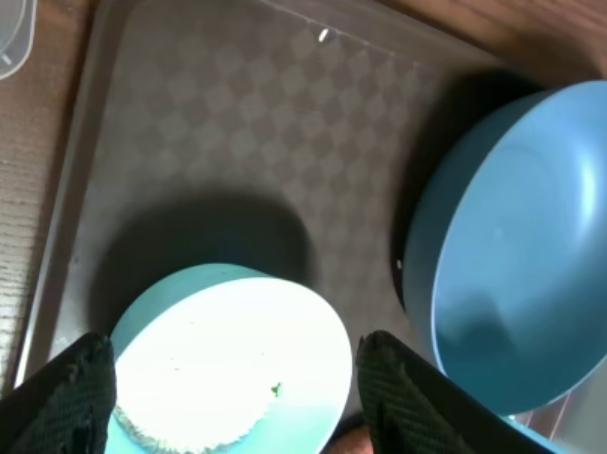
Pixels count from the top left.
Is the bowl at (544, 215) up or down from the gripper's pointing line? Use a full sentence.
To aim directly at the bowl at (544, 215), the end effector must shift, in its own frame, down.
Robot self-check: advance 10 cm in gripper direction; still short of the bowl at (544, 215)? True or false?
true
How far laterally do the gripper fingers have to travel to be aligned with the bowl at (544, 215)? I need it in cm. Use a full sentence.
To be in line with the bowl at (544, 215), the fingertips should slide 21.3 cm right.
